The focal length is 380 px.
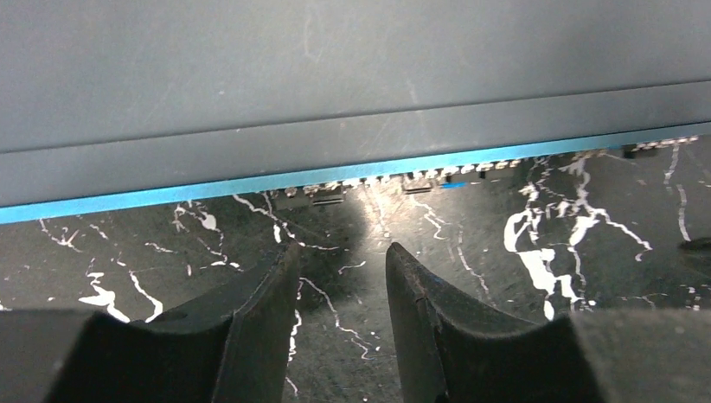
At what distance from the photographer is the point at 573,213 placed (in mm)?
196

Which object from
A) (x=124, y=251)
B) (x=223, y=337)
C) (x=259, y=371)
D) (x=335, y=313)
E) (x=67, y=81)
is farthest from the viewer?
(x=335, y=313)

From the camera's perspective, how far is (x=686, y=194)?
0.208 meters

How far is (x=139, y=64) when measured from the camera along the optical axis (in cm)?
10.6

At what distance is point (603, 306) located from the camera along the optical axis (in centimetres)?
21.1

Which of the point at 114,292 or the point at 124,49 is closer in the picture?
the point at 124,49

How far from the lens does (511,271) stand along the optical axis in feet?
0.641

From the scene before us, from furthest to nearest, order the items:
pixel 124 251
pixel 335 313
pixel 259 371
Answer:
pixel 335 313
pixel 124 251
pixel 259 371

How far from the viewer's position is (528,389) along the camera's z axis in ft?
0.137

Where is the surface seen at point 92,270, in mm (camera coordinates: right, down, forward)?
(-112, 29, 155)

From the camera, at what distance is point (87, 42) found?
103mm

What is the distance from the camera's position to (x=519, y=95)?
0.131 meters

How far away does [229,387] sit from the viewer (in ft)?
0.206

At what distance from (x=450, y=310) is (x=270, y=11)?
97mm

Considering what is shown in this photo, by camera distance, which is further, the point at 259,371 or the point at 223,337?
the point at 259,371

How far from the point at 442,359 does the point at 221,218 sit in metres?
0.123

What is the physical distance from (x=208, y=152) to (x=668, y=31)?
0.167 metres

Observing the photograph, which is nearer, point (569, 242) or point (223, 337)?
point (223, 337)

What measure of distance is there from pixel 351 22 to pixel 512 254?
0.460 feet

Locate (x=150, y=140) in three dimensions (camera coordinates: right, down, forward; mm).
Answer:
(-62, -18, 111)

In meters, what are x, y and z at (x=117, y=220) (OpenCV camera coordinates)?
(-0.100, 0.008, 0.153)

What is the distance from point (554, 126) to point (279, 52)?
9.9 centimetres

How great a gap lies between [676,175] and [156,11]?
0.836 ft
